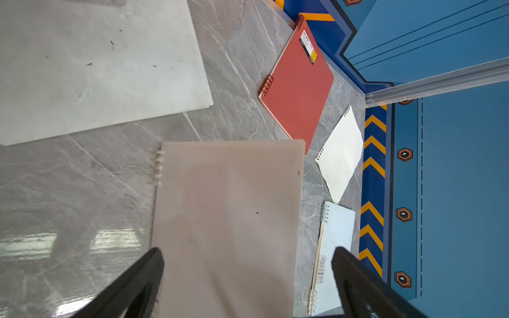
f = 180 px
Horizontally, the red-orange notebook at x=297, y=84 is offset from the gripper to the right.
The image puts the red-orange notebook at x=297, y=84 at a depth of 41.5 cm.
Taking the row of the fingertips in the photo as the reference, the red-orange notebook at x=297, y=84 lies above it.
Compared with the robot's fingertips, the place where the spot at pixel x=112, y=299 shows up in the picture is lower.
